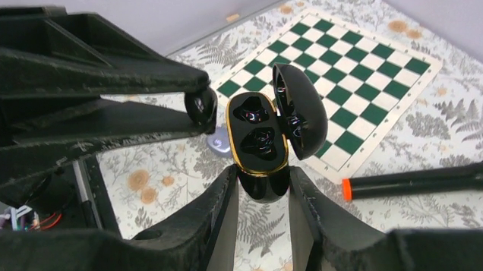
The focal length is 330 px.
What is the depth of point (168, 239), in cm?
6.9
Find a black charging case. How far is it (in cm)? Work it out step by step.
Location: (265, 127)
Edge pixels: (235, 163), (320, 97)
Size in pixels = √((320 − 235)² + (163 − 97)²) = 108 px
Real size ≈ 4.3 cm
Depth = focal length × real size / size in pixels = 330 × 4.3 / 108 = 13.1 cm
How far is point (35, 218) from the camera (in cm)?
56.0
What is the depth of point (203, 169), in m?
0.564
